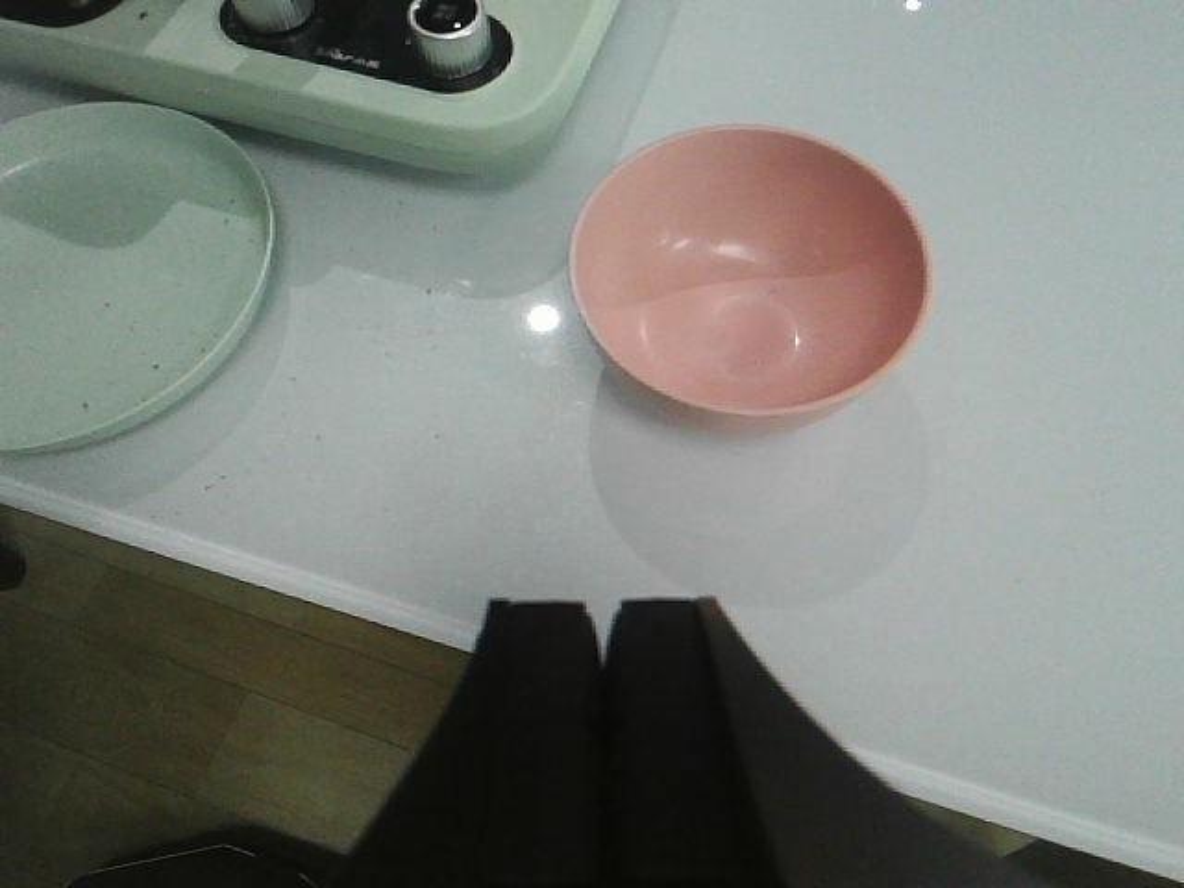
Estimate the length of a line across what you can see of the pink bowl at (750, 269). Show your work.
Physical size ≈ 13.0 cm
Edge pixels: (570, 270), (925, 270)
Apparent size = 925 - 570 = 355 px
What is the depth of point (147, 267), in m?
0.411
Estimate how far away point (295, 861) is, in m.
1.029
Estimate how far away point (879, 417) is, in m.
0.374
